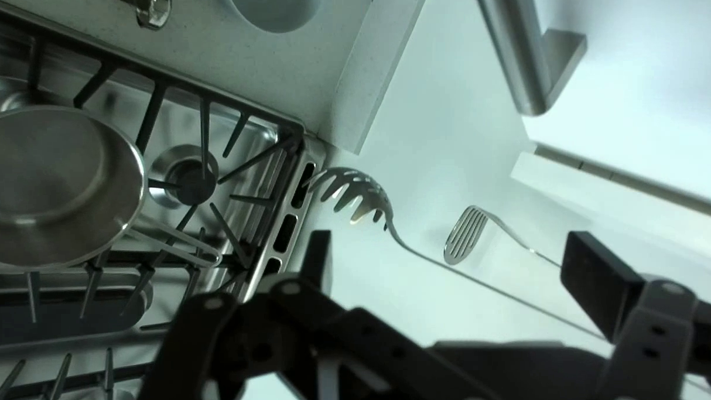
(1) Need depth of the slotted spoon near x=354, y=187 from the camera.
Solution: Somewhere near 13.5 in.
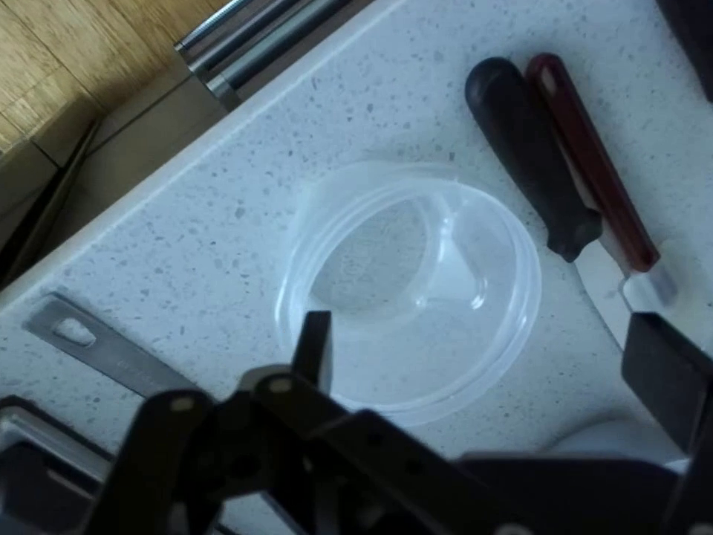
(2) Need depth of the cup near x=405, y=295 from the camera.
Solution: Somewhere near 12.0 in.
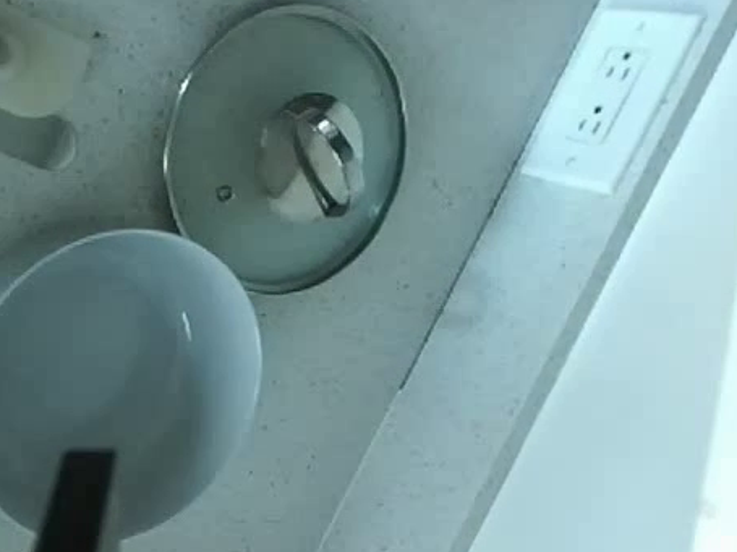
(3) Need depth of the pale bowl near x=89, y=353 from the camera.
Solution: Somewhere near 26.3 in.
